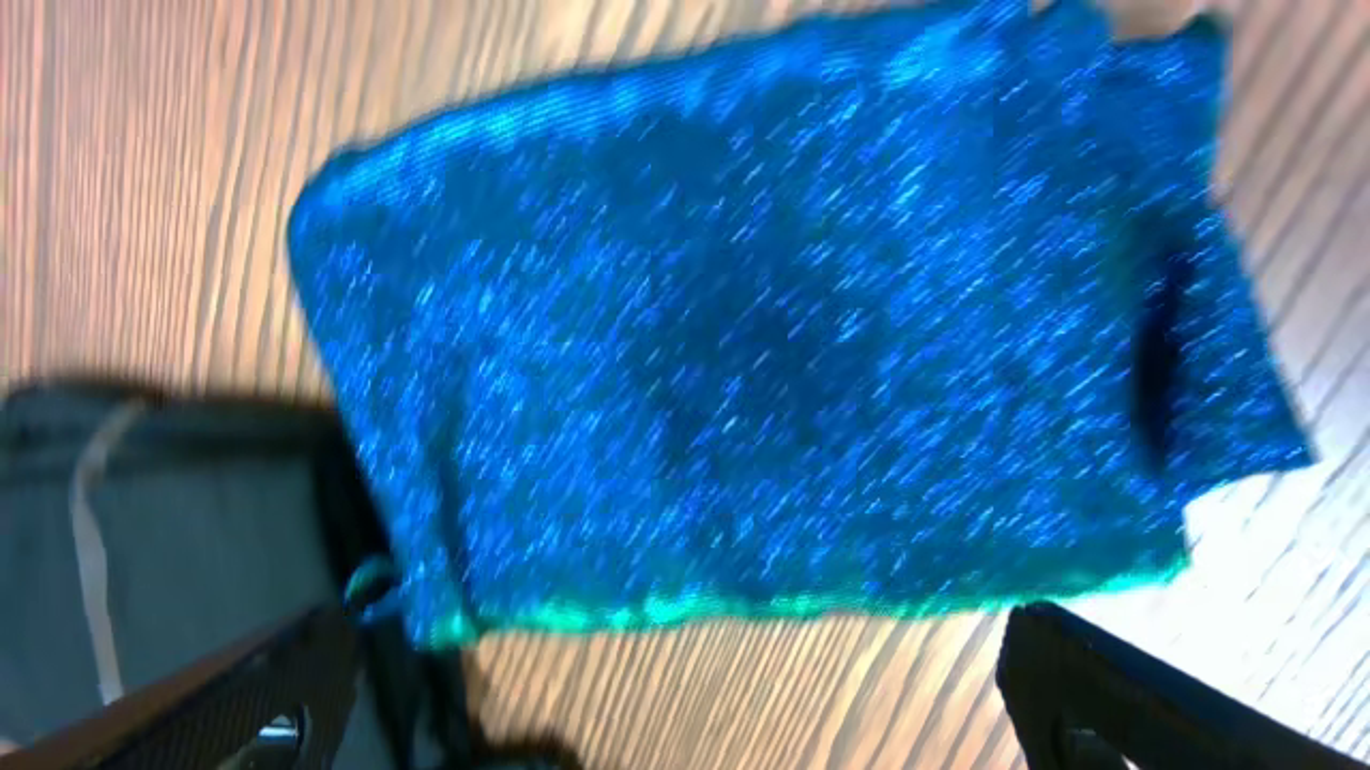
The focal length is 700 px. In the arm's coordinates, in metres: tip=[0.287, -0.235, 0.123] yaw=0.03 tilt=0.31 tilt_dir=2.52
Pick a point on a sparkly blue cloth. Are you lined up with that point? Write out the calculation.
Sparkly blue cloth: at (793, 341)
Spot straight below the gripper: (776, 410)
Error right in the image: about 0.004 m
Error up in the image: about 0.020 m
Image right, in the arm's axes = (cos(yaw), sin(yaw)) = (cos(0.03), sin(0.03)) = (1.000, 0.030)
Image up, in the arm's axes = (-sin(yaw), cos(yaw)) = (-0.030, 1.000)
Move = error right * image right + error up * image up = 0.004 * (1.000, 0.030) + 0.020 * (-0.030, 1.000) = (0.003, 0.020) m
Target = tip + move = (0.287, -0.235) + (0.003, 0.020) = (0.290, -0.215) m
Distance to move = sqrt(0.003^2 + 0.020^2) = 0.02022 m
Lined up (within 0.02 m)? 0.02022 >= 0.02, so no
